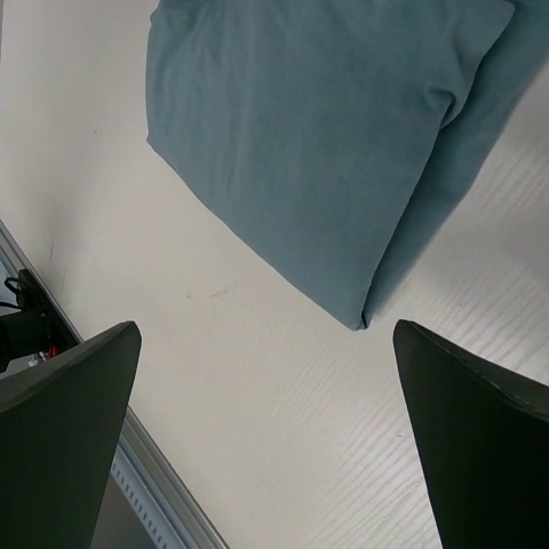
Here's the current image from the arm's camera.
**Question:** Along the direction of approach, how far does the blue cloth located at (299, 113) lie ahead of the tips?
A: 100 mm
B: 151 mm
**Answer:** B: 151 mm

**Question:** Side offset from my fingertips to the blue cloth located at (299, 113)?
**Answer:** right by 18 mm

